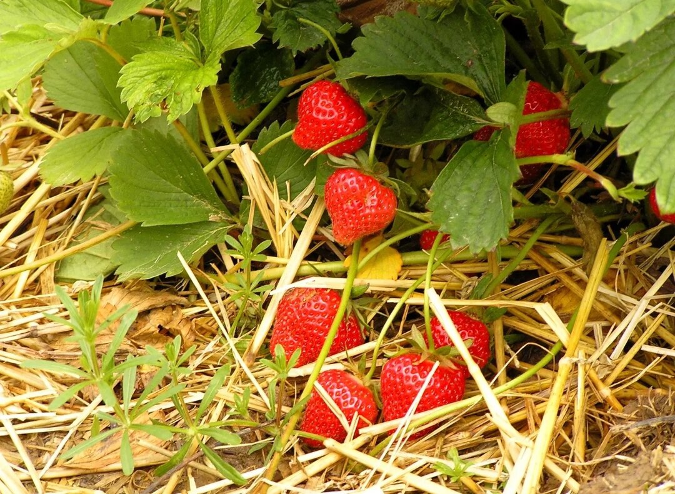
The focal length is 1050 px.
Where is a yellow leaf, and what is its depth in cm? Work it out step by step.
Location: (379, 262)
Endpoints: (347, 256), (402, 266)
Apparent size = √((402 − 347)² + (266 − 256)²) = 56 px
True size ≈ 2.4 cm
Depth = focal length × true size ÷ apparent size = 1050 × 2.4 ÷ 56 = 45.0 cm
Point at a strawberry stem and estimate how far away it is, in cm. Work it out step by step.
Location: (317, 364)
Endpoints: (262, 492), (360, 239)
Apparent size = √((360 − 262)² + (492 − 239)²) = 271 px
True size ≈ 10.8 cm
Depth = focal length × true size ÷ apparent size = 1050 × 10.8 ÷ 271 = 41.8 cm
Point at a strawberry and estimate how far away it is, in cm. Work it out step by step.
Location: (537, 131)
Endpoints: (519, 184), (549, 90)
Apparent size = √((549 − 519)² + (184 − 90)²) = 99 px
True size ≈ 4.1 cm
Depth = focal length × true size ÷ apparent size = 1050 × 4.1 ÷ 99 = 43.5 cm
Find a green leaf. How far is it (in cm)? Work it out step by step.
Location: (433, 50)
Endpoints: (352, 45), (504, 53)
Apparent size = √((504 − 352)² + (53 − 45)²) = 152 px
True size ≈ 6.2 cm
Depth = focal length × true size ÷ apparent size = 1050 × 6.2 ÷ 152 = 42.8 cm
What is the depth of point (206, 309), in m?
0.483
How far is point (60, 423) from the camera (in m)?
0.446
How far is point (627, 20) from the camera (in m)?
0.339
